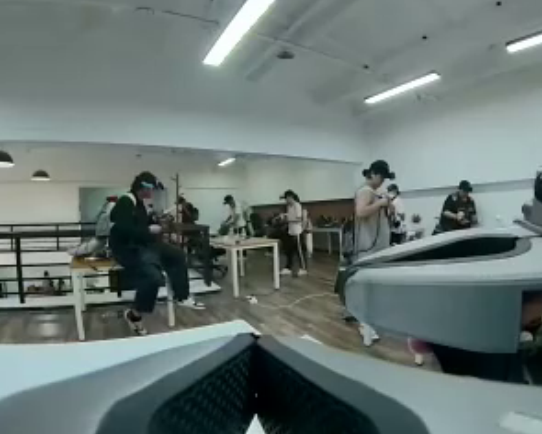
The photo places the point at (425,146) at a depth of 4.44 meters.
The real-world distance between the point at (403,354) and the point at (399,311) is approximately 2.41 meters.
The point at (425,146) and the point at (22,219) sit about 6.97 meters from each other.
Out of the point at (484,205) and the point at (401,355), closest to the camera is the point at (401,355).
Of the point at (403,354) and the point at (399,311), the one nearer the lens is the point at (399,311).
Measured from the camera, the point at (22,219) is 3.60 meters away.
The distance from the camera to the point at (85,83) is 2.81 meters.
